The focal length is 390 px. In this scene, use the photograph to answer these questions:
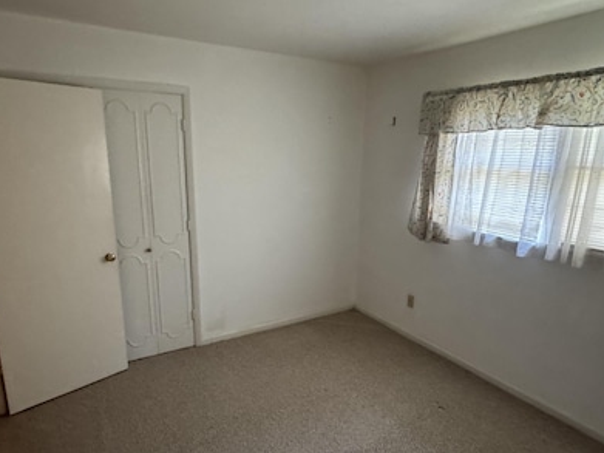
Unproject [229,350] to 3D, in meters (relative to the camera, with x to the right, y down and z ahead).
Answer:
(-0.58, 0.99, 3.09)

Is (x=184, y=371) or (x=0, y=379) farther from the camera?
(x=184, y=371)

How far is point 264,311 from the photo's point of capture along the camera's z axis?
3456 millimetres

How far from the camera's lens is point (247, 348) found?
3.12m

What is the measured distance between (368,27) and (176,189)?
5.46ft

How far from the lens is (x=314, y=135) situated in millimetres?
3392

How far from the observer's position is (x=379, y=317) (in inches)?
144

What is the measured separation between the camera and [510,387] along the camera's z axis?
257cm

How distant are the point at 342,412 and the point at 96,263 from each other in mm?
1805

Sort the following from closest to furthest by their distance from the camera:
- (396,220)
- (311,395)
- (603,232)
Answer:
(603,232)
(311,395)
(396,220)

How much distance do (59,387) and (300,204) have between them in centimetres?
218

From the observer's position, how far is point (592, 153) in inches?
81.4

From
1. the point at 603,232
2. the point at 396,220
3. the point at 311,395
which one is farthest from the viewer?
the point at 396,220

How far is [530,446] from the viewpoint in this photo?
2087 millimetres

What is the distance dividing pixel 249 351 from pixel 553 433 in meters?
2.06

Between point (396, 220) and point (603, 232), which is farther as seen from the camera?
point (396, 220)

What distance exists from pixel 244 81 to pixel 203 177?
30.9 inches

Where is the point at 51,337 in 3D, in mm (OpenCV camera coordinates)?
(-1537, 690, 2390)

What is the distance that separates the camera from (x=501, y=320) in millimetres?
2603

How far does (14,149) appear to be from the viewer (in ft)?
7.12

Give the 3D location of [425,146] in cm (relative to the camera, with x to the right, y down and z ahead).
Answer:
(92, -59, 297)

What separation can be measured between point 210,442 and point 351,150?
8.51 feet

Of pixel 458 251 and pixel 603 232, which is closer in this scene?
pixel 603 232
